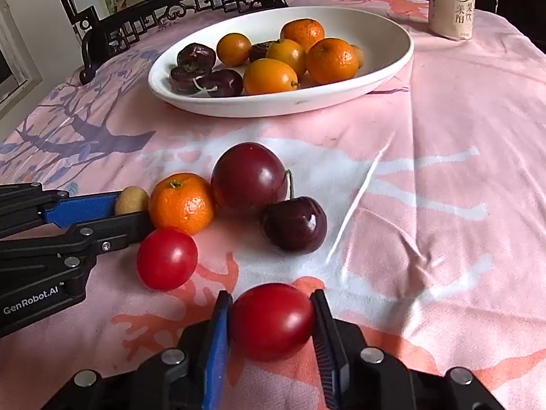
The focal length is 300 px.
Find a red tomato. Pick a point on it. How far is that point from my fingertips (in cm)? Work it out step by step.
Where the fingertips would meet: at (276, 306), depth ≈ 12.9 cm
Red tomato: at (273, 321), depth ≈ 9.9 cm
Forward = object depth - fingertip depth = 9.9 - 12.9 = -3.0 cm
Right of the fingertips ≈ -0.1 cm
Down from the fingertips ≈ -0.3 cm
Distance = sqrt(forward^2 + right^2 + down^2) = sqrt((-3.0)^2 + (-0.1)^2 + (-0.3)^2) = 3.0 cm
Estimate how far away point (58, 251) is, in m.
0.106
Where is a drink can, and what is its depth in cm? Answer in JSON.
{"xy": [451, 5], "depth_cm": 25.3}
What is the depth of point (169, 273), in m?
0.131
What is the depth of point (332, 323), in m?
0.094
